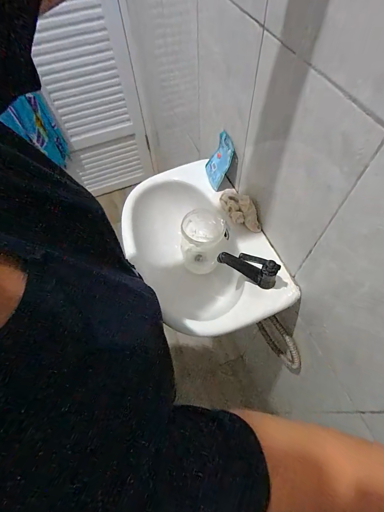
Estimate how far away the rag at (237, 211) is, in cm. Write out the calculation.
Edge pixels: (225, 189), (260, 232)
Real size ≈ 12.3 cm
Apparent size = √((260 − 225)² + (232 − 189)²) = 55 px
Focal length ≈ 270 px
Depth = focal length × real size ÷ apparent size = 270 × 12.3 ÷ 55 = 60.4 cm
